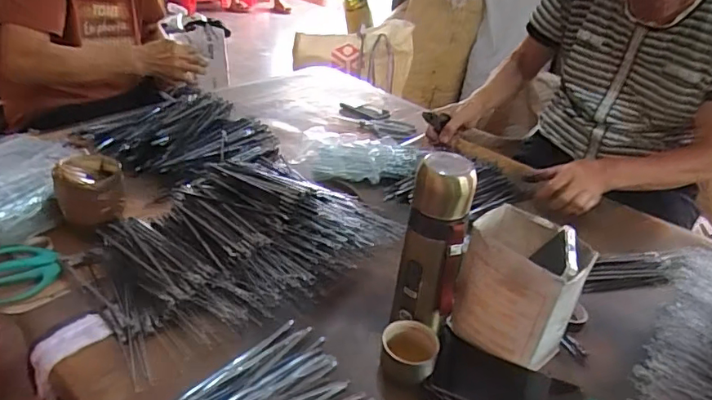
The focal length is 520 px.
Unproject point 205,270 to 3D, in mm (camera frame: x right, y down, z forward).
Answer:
(-188, 88, 642)

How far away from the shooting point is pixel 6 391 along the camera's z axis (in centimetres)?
114.8

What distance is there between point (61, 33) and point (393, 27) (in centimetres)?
109.8

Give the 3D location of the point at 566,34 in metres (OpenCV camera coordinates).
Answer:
(0.455, -0.358, 1.115)

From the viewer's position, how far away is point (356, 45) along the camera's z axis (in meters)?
1.685

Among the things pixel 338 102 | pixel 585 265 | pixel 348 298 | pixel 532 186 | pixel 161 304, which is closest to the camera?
pixel 585 265

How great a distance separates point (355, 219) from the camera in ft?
2.459

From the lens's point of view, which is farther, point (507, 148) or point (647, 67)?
point (507, 148)

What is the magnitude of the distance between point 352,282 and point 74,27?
793mm

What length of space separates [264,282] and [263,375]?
12.0cm

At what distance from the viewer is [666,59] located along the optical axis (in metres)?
0.995

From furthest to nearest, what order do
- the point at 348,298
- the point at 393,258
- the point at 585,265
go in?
the point at 393,258
the point at 348,298
the point at 585,265

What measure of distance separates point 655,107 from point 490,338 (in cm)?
70.6

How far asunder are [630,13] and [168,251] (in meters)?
0.926

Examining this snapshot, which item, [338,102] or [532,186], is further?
[338,102]

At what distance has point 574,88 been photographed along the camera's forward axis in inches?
44.88

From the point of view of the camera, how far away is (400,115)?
4.162ft

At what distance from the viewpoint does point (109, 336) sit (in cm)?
59.6

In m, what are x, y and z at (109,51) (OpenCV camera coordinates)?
(-0.525, -0.315, 1.094)

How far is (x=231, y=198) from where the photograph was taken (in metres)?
0.729

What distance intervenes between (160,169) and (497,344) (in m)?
0.608

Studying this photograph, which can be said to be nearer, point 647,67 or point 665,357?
point 665,357

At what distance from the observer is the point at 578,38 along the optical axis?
1093 mm
